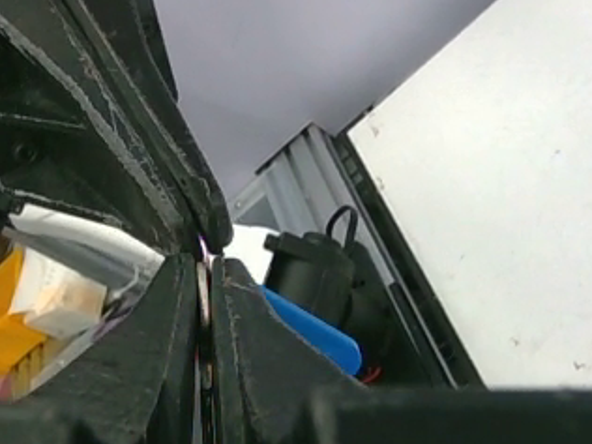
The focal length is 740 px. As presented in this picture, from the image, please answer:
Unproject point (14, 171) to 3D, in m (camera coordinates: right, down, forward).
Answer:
(-0.075, -0.013, 0.190)

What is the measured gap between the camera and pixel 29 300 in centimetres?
95.2

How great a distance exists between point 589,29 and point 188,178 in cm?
60.5

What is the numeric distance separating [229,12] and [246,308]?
662 mm

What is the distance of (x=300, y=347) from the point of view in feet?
0.314

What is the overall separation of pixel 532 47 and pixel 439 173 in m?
0.143

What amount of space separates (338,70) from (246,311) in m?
0.728

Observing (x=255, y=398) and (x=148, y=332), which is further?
(x=148, y=332)

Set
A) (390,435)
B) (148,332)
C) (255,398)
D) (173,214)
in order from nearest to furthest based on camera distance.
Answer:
1. (390,435)
2. (255,398)
3. (148,332)
4. (173,214)

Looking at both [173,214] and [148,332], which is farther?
[173,214]

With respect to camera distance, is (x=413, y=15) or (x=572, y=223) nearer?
(x=572, y=223)

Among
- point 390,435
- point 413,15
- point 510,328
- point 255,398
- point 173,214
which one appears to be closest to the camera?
point 390,435

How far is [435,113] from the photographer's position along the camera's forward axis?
0.741m

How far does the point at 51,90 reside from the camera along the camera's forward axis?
0.171 m

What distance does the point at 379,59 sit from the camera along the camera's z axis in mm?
817

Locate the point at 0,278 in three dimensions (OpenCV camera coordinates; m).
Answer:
(-0.432, 0.083, 1.046)

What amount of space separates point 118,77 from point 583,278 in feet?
1.590

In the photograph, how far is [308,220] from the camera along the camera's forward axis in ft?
2.582

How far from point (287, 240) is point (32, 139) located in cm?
37.8

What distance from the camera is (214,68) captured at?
2.528ft

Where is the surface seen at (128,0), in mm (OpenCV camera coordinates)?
(-38, -50, 160)

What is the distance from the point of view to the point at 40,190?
18.4 centimetres

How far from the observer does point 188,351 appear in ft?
0.335
